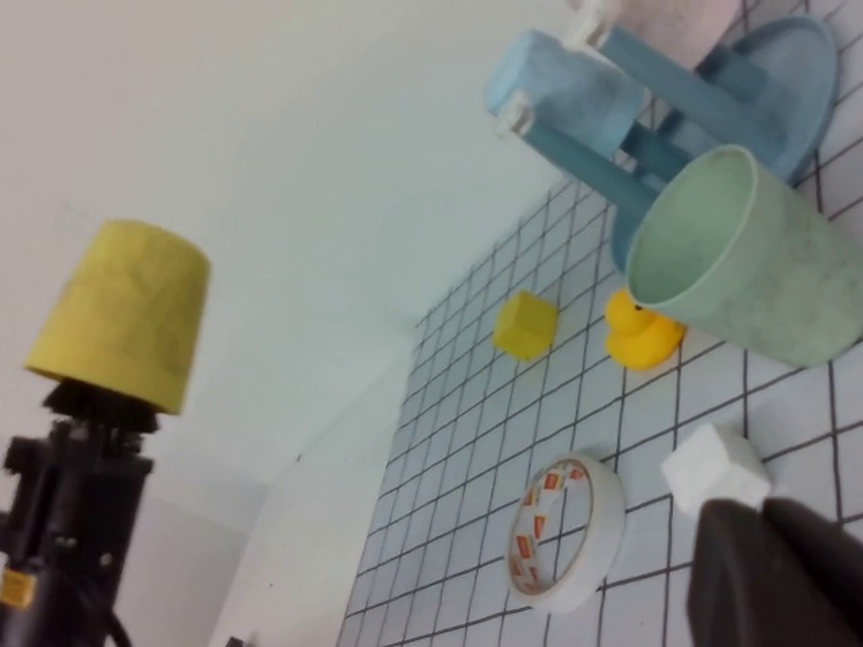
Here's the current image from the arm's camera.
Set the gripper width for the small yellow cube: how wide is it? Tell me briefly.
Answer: 4.4 centimeters, roughly.
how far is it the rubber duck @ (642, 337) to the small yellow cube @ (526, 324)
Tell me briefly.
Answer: About 13.8 centimeters apart.
